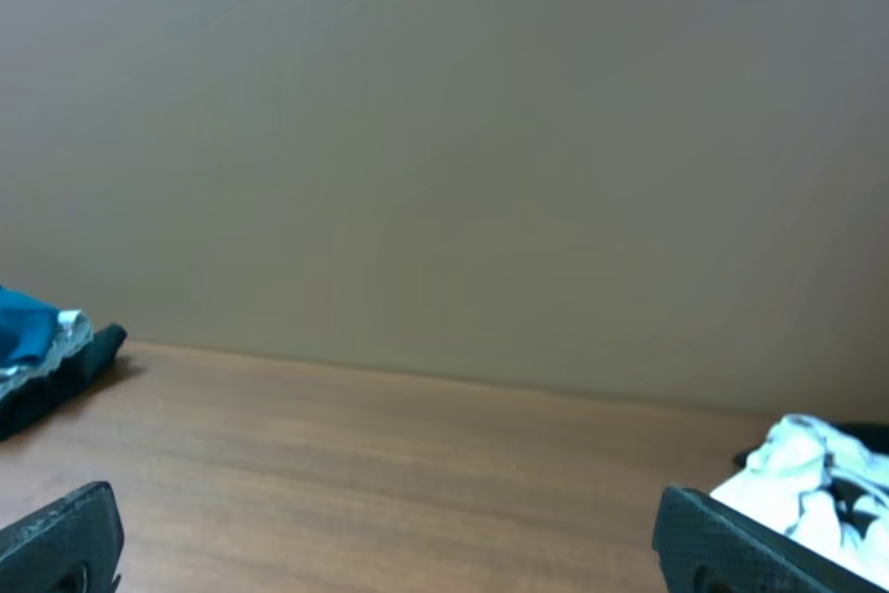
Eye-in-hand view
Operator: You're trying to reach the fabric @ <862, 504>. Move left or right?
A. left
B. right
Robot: B. right
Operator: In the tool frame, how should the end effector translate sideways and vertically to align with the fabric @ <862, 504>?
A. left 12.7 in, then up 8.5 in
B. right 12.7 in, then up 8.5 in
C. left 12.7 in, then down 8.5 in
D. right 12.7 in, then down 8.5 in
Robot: D. right 12.7 in, then down 8.5 in
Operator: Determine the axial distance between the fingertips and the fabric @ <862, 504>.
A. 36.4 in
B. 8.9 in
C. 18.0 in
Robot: B. 8.9 in
